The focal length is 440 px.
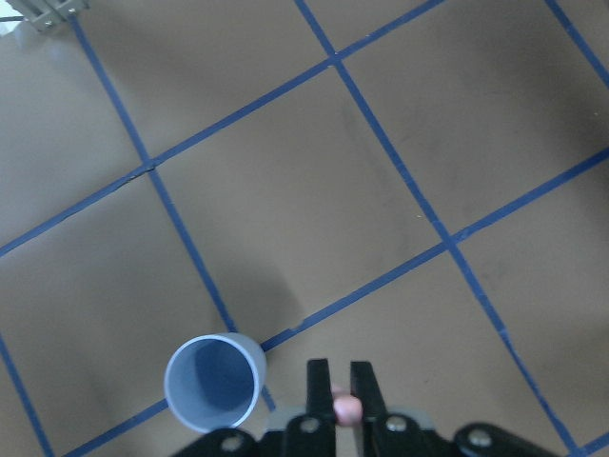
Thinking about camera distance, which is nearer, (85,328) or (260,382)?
(260,382)

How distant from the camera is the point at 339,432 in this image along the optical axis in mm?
453

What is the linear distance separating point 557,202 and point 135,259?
0.45 metres

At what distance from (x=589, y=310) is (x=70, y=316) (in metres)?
0.55

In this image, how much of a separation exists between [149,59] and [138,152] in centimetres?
11.2

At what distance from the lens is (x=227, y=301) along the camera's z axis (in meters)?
0.47

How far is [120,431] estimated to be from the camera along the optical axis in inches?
18.44

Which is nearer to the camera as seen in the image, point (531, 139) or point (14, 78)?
point (531, 139)

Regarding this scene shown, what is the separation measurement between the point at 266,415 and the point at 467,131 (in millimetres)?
366

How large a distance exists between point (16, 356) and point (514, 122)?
23.61 inches

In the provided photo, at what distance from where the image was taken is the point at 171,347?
47.5cm

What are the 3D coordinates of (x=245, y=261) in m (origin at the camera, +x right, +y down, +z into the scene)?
(-0.065, 0.035, 0.479)

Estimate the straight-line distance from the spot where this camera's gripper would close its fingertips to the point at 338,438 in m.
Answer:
0.33

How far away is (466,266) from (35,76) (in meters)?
0.54

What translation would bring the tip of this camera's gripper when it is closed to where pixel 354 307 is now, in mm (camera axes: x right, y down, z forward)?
(38, 25, 303)

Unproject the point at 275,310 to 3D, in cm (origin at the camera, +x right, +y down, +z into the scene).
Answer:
(-3.3, 8.7, 47.0)

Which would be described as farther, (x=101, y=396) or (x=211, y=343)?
(x=101, y=396)

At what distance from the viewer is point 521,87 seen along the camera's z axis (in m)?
0.47

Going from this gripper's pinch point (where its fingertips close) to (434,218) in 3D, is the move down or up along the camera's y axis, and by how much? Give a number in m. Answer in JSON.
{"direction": "up", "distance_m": 0.068}

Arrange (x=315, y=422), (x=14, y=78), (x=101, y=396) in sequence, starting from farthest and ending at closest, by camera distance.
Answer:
1. (x=14, y=78)
2. (x=101, y=396)
3. (x=315, y=422)

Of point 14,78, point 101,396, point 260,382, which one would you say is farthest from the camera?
point 14,78

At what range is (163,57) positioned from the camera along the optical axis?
20.24 inches

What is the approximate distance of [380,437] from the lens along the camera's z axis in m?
0.11

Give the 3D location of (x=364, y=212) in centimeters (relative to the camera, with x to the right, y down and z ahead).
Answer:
(6.2, -1.7, 47.4)

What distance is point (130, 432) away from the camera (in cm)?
46.8

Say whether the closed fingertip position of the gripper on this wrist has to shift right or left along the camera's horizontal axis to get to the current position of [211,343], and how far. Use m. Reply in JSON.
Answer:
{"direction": "left", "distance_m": 0.107}

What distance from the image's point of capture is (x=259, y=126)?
0.49 m
